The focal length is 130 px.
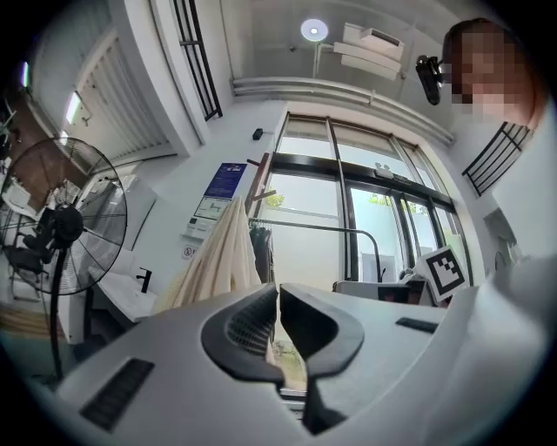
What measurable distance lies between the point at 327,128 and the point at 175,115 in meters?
2.670

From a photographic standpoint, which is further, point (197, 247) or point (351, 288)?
point (197, 247)

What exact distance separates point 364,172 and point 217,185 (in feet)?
6.096

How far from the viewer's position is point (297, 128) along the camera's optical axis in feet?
8.138

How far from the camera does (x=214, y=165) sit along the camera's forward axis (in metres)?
1.326

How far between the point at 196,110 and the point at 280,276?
2.181 metres

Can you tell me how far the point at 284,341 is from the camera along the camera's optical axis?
879 millimetres

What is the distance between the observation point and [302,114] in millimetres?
2604

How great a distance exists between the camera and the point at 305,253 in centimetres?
121.6

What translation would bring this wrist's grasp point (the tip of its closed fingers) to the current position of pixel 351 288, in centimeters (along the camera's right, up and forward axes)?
(10.6, -5.3, 6.3)

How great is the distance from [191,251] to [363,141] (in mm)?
3511

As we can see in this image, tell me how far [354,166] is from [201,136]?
2.182 metres

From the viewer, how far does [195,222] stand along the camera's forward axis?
39.08 inches

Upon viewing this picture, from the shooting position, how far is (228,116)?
2037 millimetres

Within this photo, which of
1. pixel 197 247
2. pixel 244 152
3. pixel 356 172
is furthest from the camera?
pixel 356 172

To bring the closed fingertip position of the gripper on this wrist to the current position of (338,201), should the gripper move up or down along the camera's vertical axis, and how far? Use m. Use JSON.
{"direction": "up", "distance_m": 0.265}

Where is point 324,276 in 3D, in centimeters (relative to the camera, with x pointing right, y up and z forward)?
(43.0, -52.3, 111.1)

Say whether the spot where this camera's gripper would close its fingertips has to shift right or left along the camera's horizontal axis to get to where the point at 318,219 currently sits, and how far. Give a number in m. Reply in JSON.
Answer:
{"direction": "right", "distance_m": 0.448}

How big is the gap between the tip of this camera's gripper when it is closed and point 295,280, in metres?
1.122

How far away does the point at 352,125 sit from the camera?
2.536 metres

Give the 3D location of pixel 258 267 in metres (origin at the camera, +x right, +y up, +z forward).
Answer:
(-0.083, -0.220, 0.575)

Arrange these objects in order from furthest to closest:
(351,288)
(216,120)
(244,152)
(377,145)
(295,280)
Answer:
(377,145), (216,120), (244,152), (295,280), (351,288)

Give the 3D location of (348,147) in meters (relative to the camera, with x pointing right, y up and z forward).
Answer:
(1.332, 1.345, 2.100)

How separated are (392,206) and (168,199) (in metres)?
2.690

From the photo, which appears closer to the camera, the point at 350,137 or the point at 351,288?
the point at 351,288

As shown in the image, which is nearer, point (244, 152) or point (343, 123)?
point (244, 152)

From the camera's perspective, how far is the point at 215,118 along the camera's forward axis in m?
2.041
